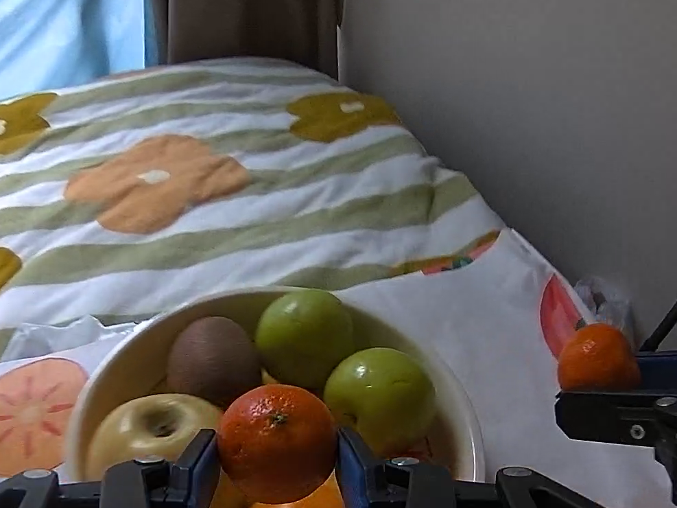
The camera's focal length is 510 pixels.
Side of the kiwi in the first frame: left.
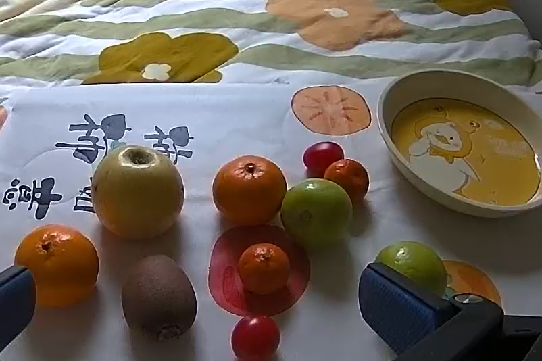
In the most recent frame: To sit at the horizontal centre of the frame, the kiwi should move right.
